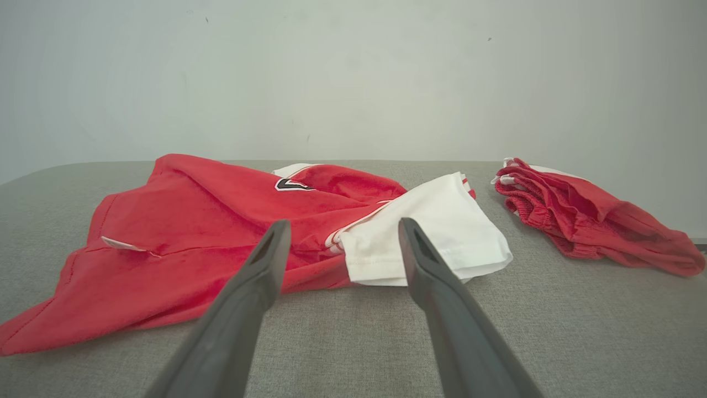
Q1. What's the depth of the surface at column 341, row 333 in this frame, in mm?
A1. 203 mm

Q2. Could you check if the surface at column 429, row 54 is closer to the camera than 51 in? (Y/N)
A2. Y

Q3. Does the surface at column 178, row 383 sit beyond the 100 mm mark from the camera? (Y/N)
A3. N

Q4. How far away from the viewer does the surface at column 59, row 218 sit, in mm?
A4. 317 mm

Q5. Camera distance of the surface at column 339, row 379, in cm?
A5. 17.7 cm

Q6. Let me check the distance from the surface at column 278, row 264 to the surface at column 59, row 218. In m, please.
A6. 0.407 m

